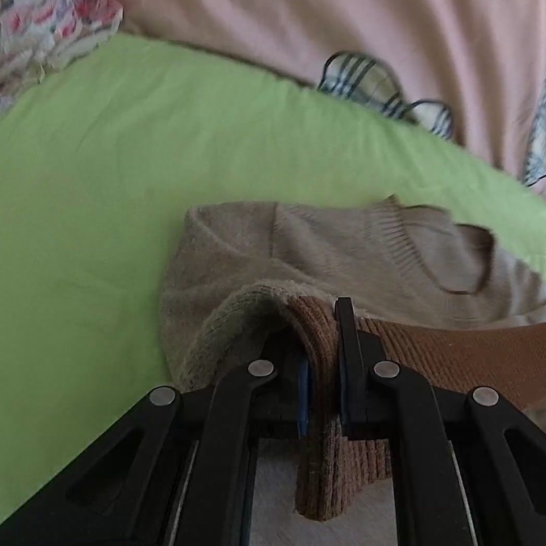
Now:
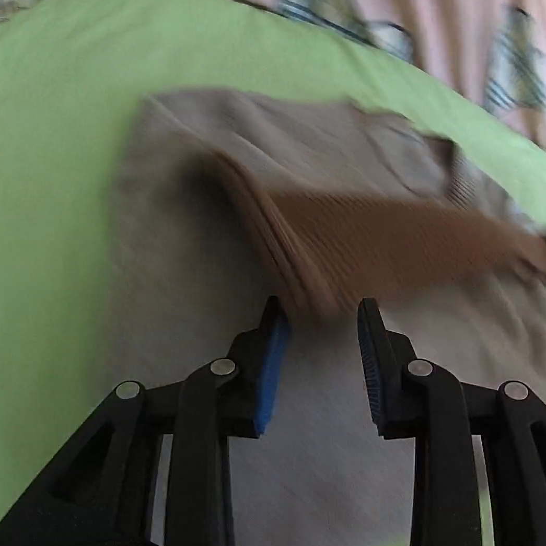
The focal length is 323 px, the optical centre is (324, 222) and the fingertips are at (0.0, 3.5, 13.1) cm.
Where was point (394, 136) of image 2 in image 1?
[432, 235]
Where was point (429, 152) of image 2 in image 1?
[466, 244]
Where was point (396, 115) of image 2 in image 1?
[435, 209]
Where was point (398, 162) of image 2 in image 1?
[435, 262]
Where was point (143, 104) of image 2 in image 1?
[186, 221]
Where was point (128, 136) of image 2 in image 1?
[172, 249]
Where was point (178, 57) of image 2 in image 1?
[219, 147]
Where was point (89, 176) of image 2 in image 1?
[136, 292]
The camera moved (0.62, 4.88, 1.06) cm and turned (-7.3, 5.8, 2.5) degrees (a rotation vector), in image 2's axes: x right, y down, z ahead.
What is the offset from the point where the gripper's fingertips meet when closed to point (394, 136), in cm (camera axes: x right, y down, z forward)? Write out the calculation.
In image 1: (432, 235)
Lens distortion: too large to triangulate
Estimated depth ≈ 28.8 cm
Right of the camera ≈ 6.5 cm
Down from the camera ≈ -8.0 cm
Offset = (right, down, depth) - fingertips = (6.5, -8.0, 28.8) - (0.0, 3.5, 13.1) = (6.5, -11.5, 15.7) cm
Between the fingers? no
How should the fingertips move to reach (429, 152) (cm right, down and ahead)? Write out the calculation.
In image 1: (466, 244)
Lens distortion: too large to triangulate
Estimated depth ≈ 31.5 cm
Right of the camera ≈ 10.8 cm
Down from the camera ≈ -7.2 cm
Offset = (right, down, depth) - fingertips = (10.8, -7.2, 31.5) - (0.0, 3.5, 13.1) = (10.8, -10.7, 18.4) cm
Between the fingers? no
